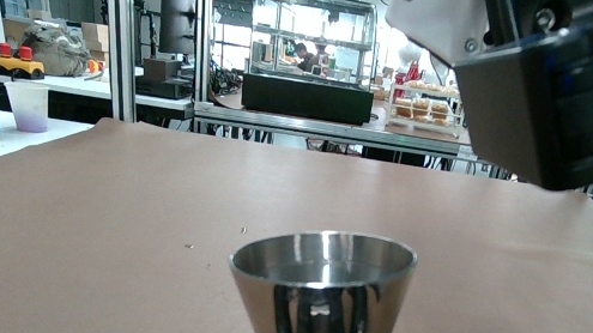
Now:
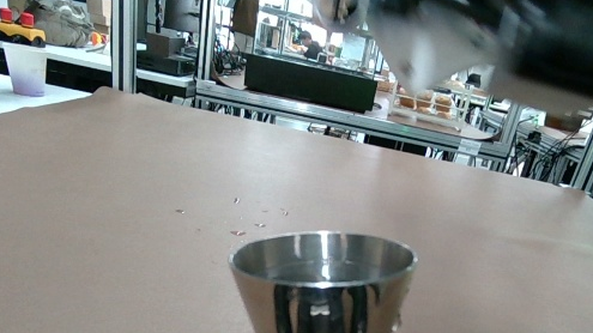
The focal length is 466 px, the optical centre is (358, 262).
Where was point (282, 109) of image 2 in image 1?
[279, 126]
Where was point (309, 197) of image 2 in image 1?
[314, 220]
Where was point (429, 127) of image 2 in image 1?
[427, 135]
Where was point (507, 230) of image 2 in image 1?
[512, 242]
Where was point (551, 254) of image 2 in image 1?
[558, 265]
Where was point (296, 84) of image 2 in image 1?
[293, 100]
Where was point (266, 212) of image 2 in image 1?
hidden
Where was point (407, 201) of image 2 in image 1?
[412, 218]
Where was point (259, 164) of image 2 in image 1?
[262, 189]
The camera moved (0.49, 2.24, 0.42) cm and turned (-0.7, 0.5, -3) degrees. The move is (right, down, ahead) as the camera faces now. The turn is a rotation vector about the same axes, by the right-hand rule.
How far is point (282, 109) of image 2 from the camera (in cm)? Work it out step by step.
Same point in image 1: (279, 126)
Lens distortion: small
Corrected for the turn = (279, 126) rotated by (0.7, -0.5, 3) degrees = (282, 116)
Parallax in y = 116 - 109 = 7 px, too small to triangulate
Depth by eye ≈ 165.7 cm
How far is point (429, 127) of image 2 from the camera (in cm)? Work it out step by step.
Same point in image 1: (427, 135)
Lens distortion: small
Corrected for the turn = (427, 135) rotated by (0.7, -0.5, 3) degrees = (430, 133)
Parallax in y = 133 - 127 = 6 px, too small to triangulate
Depth by eye ≈ 180.3 cm
